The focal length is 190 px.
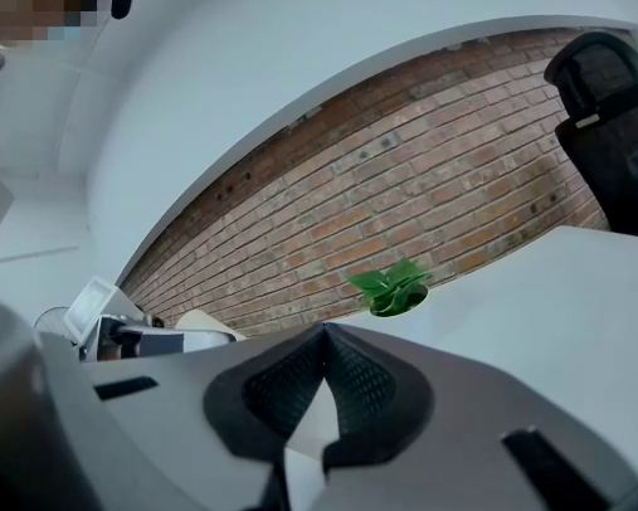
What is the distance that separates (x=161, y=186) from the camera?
0.767 meters

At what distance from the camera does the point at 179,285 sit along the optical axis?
3.578 feet

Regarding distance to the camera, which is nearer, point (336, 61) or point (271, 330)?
point (336, 61)

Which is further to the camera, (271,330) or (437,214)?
(271,330)

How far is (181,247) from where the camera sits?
3.300 ft

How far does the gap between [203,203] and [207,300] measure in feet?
1.774

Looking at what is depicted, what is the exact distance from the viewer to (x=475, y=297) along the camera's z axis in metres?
0.339

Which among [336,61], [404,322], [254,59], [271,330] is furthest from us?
[271,330]

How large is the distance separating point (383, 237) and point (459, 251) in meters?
0.267

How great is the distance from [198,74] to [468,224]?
1300 millimetres

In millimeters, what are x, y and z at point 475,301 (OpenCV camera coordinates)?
(324, 105, 329)

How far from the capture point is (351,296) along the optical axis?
70.7 cm

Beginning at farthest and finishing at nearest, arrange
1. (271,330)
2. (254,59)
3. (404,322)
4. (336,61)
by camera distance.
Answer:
(271,330) → (254,59) → (336,61) → (404,322)

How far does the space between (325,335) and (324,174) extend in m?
0.632

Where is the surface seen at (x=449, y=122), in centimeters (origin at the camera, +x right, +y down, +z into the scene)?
(43.8, -43.2, 46.1)

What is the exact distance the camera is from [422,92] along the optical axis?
0.462 m

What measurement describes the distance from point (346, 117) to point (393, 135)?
18.0 centimetres

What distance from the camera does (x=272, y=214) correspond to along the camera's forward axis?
2.449ft

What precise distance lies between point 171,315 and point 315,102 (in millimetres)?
1615

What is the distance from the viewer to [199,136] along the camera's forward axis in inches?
24.64

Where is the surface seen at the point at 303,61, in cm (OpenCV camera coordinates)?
(-5.6, -62.8, 43.4)

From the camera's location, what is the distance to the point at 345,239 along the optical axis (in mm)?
668
